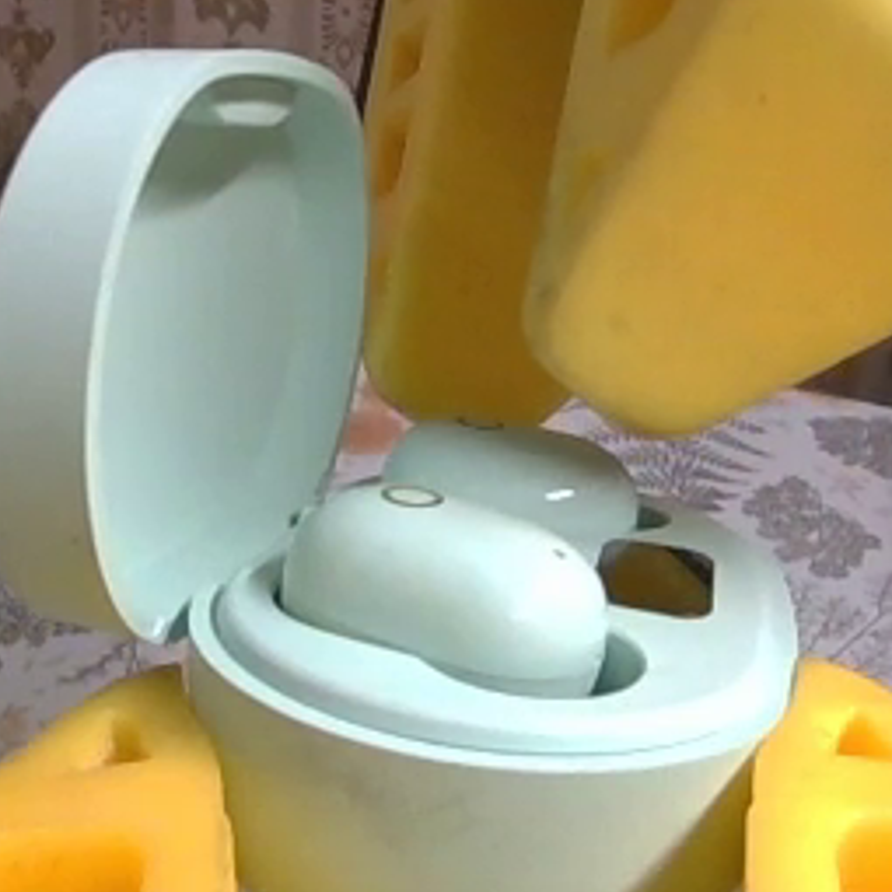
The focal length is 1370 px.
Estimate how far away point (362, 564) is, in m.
0.084
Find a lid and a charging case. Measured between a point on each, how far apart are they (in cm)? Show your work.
Lid: pixel (173, 278), depth ≈ 9.6 cm
Charging case: pixel (459, 834), depth ≈ 7.3 cm
Gap in the image plane ≈ 3.6 cm
Depth gap = 9.6 − 7.3 = 2.3 cm
Distance = √(gap in the image plane² + depth gap²) = √(3.6² + 2.3²) = 4.3 cm
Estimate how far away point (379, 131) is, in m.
0.147
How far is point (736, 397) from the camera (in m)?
0.102
